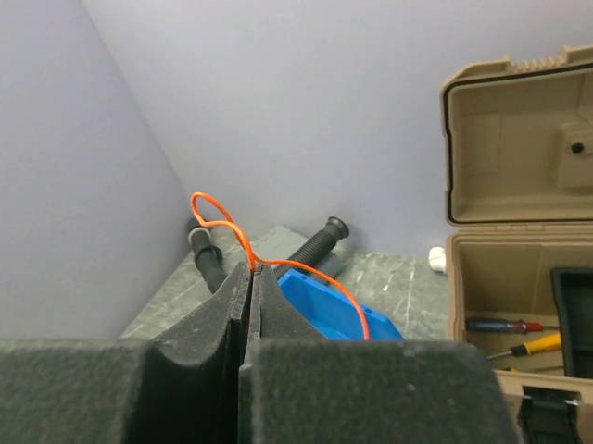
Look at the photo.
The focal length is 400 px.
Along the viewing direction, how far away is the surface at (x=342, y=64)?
Roughly 637 mm

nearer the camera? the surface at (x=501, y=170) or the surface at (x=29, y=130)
The surface at (x=501, y=170)

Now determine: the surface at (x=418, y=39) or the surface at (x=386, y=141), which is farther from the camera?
The surface at (x=386, y=141)

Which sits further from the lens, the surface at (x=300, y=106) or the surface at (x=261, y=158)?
The surface at (x=261, y=158)

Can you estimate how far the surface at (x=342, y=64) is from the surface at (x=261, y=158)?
Roughly 276 mm

